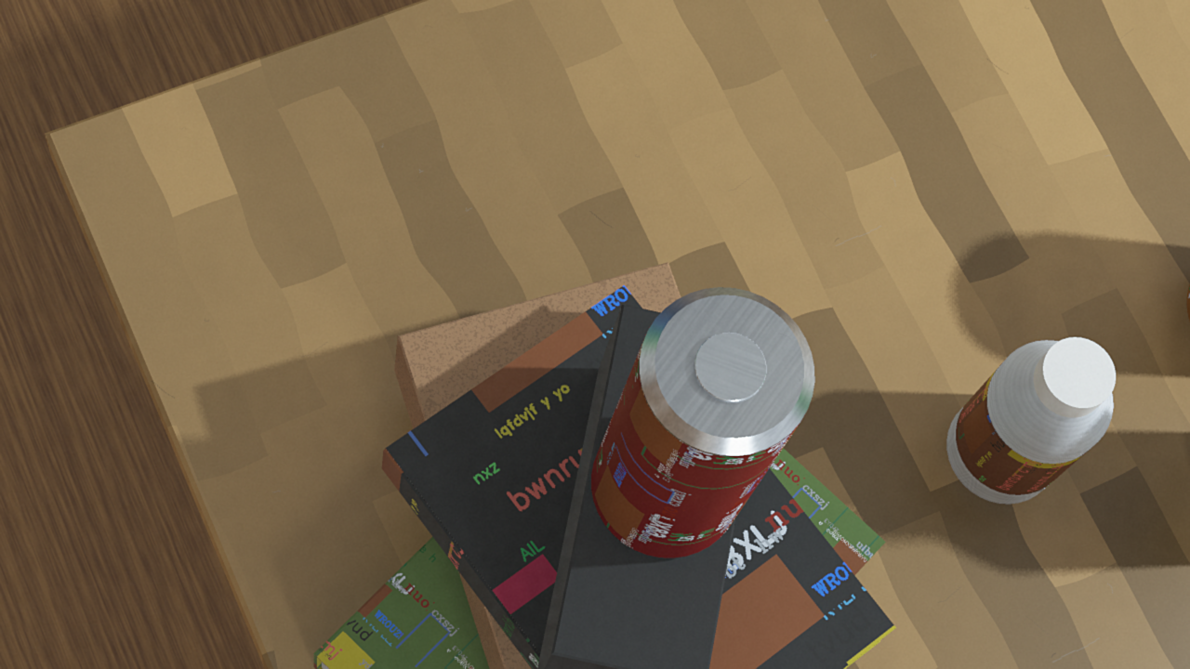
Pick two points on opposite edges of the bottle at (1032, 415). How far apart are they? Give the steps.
True span ≈ 4.9 cm
Edge pixels: (992, 375), (1077, 460)
Span in pixels = sqrt((1077 - 992)^2 + (460 - 375)^2) = 120 px
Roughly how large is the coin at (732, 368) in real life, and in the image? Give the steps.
True span ≈ 2.1 cm
Edge pixels: (697, 351), (761, 383)
Span in pixels = sqrt((761 - 697)^2 + (383 - 351)^2) = 72 px
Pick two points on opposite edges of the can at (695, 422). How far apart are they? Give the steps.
True span ≈ 5.2 cm
Edge pixels: (622, 392), (777, 456)
Span in pixels = sqrt((777 - 622)^2 + (456 - 392)^2) = 168 px
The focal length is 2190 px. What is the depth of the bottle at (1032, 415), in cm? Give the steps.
Distance from the camera = focal length * true span / span in pixels = 2190 * 4.9 / 120 = 89.4 cm
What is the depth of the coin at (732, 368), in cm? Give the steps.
Distance from the camera = focal length * true span / span in pixels = 2190 * 2.1 / 72 = 63.9 cm
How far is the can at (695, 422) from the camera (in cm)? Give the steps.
Distance from the camera = focal length * true span / span in pixels = 2190 * 5.2 / 168 = 67.8 cm
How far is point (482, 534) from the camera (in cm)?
83.6
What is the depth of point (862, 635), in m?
0.840
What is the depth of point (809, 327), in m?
0.989
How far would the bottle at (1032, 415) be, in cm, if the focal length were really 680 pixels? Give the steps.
Distance from the camera = focal length * true span / span in pixels = 680 * 4.9 / 120 = 27.8 cm
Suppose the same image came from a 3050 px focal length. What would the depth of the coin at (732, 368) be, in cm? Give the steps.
Distance from the camera = focal length * true span / span in pixels = 3050 * 2.1 / 72 = 89.0 cm
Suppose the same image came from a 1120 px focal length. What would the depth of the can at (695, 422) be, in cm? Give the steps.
Distance from the camera = focal length * true span / span in pixels = 1120 * 5.2 / 168 = 34.7 cm
